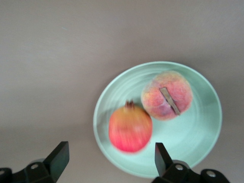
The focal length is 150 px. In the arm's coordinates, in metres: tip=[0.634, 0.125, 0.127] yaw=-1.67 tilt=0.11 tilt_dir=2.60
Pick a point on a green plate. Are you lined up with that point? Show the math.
Green plate: pixel (206, 126)
Where the gripper would land: (117, 124)
Offset right in the image ≈ 0.161 m
Offset up in the image ≈ -0.030 m
Image right, in the arm's axes = (cos(yaw), sin(yaw)) = (cos(-1.67), sin(-1.67)) = (-0.099, -0.995)
Image up, in the arm's axes = (-sin(yaw), cos(yaw)) = (0.995, -0.099)
Move = offset right · image right + offset up · image up = 0.161 · (-0.099, -0.995) + (-0.030) · (0.995, -0.099) = (-0.046, -0.157) m
New position = tip + move = (0.634, 0.125) + (-0.046, -0.157) = (0.588, -0.032) m
Distance to move = √((-0.046)² + (-0.157)²) = 0.164 m
Lined up (within 0.02 m)? 0.164 ≥ 0.02, so no
